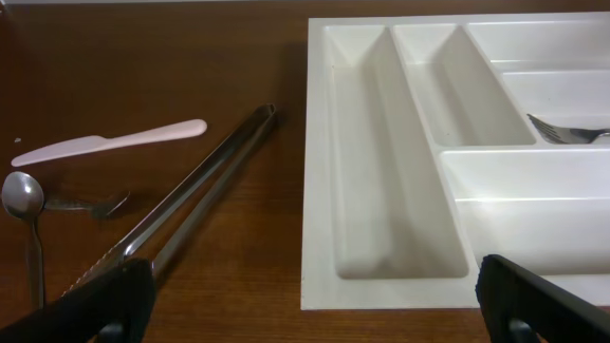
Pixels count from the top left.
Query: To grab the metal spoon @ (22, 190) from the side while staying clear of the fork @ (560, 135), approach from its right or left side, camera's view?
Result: left
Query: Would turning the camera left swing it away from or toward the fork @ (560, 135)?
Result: away from
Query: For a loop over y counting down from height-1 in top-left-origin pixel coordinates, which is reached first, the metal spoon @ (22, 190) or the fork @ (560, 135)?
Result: the metal spoon
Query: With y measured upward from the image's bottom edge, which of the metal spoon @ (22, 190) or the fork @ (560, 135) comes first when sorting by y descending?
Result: the fork
